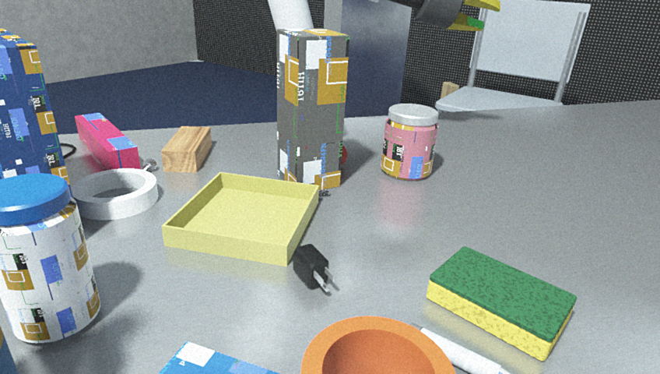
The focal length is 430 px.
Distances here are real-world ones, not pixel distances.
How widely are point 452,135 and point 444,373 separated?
65.5cm

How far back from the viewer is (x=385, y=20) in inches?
65.52

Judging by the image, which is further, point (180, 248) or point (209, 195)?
point (209, 195)

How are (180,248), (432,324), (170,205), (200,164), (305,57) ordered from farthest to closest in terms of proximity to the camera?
1. (200,164)
2. (170,205)
3. (305,57)
4. (180,248)
5. (432,324)

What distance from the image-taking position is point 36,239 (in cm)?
31.0

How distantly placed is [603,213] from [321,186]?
0.401 m

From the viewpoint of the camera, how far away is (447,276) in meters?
0.414

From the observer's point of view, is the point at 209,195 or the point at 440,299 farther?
the point at 209,195

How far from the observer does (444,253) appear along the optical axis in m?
0.498

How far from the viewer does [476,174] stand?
70.8 centimetres

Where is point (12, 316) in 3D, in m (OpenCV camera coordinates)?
(-0.248, 0.101, 0.337)

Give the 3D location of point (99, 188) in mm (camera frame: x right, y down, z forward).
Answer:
(-314, 2, 584)

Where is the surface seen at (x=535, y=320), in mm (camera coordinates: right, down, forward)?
(174, 113, 365)

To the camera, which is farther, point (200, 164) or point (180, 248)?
point (200, 164)

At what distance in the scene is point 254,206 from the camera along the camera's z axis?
0.568 m

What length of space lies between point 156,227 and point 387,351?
323mm

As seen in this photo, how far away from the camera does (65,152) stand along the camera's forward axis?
2.311ft

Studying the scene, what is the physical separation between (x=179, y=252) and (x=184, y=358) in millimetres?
176

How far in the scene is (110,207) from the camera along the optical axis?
0.521m

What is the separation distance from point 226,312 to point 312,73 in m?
0.306

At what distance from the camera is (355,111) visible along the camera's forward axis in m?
1.792

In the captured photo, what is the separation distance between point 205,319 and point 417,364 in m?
0.191

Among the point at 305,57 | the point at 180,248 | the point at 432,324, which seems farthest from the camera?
the point at 305,57
